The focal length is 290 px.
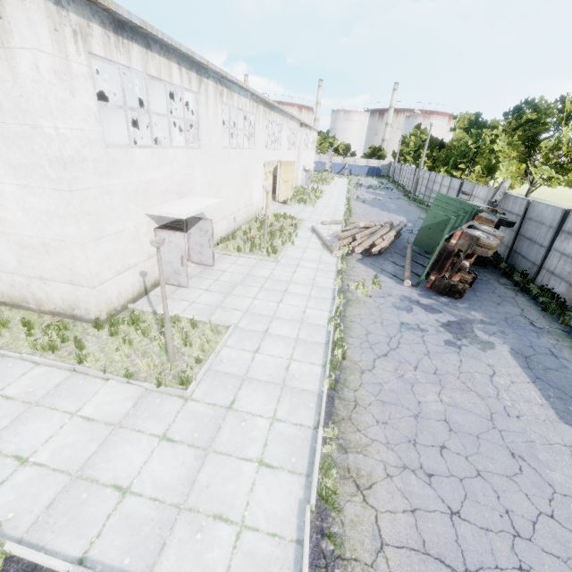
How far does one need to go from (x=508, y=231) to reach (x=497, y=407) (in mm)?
14642

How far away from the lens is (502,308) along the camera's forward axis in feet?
38.8

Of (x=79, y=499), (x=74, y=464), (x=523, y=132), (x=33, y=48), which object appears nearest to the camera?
(x=79, y=499)

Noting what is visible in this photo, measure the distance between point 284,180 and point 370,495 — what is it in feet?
91.1

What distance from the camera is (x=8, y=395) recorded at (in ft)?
20.5

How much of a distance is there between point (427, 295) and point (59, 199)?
519 inches

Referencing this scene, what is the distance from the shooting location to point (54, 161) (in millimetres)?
6715

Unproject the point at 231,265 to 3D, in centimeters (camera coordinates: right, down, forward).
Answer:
(-258, -96, 1364)

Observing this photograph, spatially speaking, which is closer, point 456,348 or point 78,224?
point 78,224

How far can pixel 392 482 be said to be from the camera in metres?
5.23

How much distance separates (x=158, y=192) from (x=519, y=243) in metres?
18.7

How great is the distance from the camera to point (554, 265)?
13.4 metres

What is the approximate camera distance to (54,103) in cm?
631

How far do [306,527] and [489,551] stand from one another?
2855 millimetres

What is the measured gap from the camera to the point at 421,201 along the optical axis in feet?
119

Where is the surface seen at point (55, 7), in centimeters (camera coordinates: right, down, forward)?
(-484, -586, 602)

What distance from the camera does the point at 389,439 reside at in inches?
237

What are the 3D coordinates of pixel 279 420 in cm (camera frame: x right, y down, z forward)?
(-15, 292, 621)

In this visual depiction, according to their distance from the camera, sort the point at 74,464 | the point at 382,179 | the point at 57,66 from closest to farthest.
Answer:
1. the point at 74,464
2. the point at 57,66
3. the point at 382,179

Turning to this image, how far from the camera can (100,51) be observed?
23.6 ft

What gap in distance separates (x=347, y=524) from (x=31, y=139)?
33.3 ft

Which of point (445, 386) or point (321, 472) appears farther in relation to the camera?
point (445, 386)

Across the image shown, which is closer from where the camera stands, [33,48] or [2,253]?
[33,48]
